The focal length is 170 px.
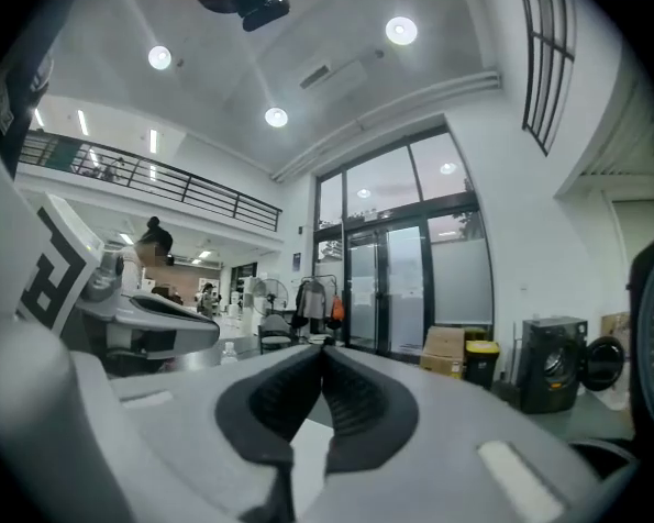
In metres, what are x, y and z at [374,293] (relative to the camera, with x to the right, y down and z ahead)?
(0.873, 0.596, 2.964)

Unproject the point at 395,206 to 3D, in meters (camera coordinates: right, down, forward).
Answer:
(1.295, -1.058, 2.958)

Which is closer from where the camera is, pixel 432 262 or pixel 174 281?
pixel 432 262

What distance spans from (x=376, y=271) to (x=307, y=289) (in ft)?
4.592

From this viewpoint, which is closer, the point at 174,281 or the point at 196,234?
the point at 196,234

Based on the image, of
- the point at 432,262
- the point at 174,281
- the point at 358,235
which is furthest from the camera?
the point at 174,281

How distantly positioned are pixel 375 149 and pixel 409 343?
161.36 inches

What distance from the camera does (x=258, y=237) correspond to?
13.346 ft

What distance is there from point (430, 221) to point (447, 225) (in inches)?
11.89

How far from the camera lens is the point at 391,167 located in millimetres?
3113

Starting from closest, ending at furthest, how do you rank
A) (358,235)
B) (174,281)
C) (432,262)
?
(432,262) → (358,235) → (174,281)

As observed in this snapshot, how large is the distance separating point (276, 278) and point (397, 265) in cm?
313.1

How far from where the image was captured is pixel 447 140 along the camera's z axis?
238.4cm

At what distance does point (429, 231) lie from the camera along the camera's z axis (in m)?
2.519

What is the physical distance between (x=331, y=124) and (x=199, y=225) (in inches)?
145.40

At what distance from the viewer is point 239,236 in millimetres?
3678

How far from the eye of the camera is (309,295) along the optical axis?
3281mm

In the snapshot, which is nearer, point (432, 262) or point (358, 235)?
point (432, 262)

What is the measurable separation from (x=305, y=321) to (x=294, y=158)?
4339mm

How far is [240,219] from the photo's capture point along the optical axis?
153.80 inches

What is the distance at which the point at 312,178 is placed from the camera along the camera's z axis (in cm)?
436.0

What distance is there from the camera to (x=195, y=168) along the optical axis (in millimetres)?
3005

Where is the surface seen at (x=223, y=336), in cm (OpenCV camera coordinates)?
(-252.7, 183.9, 343.9)
